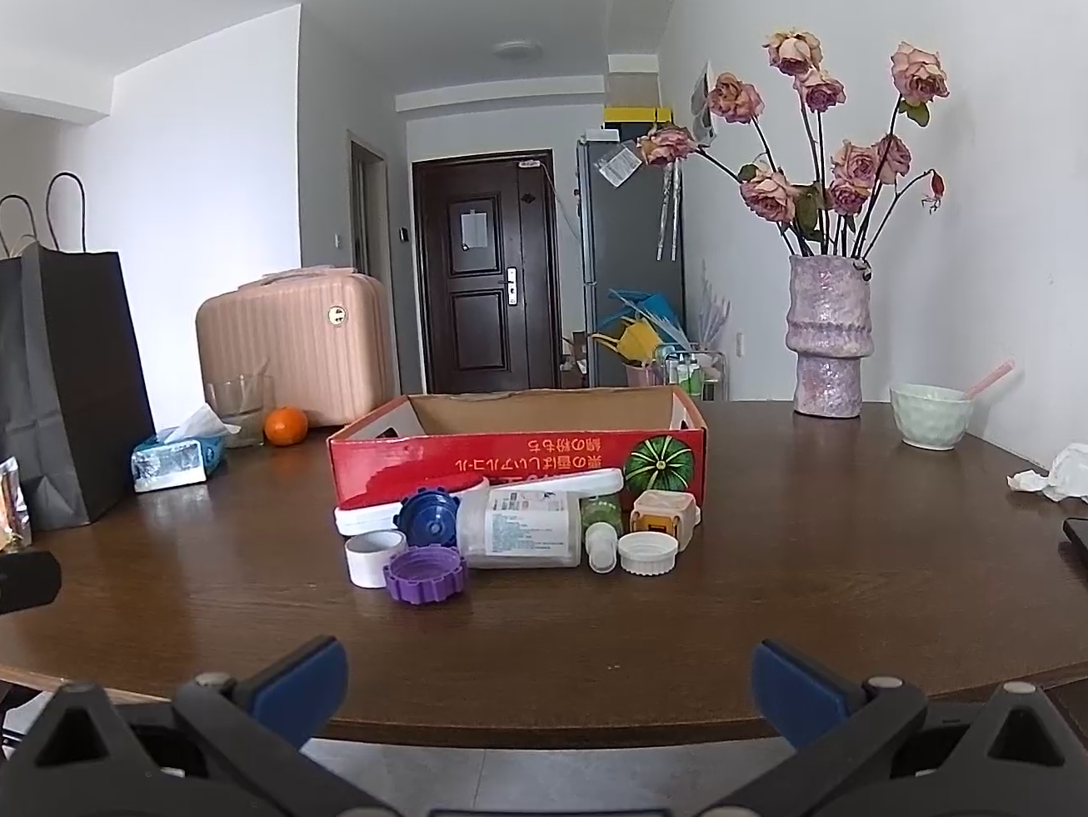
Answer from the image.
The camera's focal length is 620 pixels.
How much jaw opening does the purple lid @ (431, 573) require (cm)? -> around 5.3 centimetres
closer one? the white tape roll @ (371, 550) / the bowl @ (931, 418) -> the white tape roll
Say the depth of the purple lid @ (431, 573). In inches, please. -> around 15.3 inches
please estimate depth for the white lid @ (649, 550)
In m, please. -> around 0.415 metres
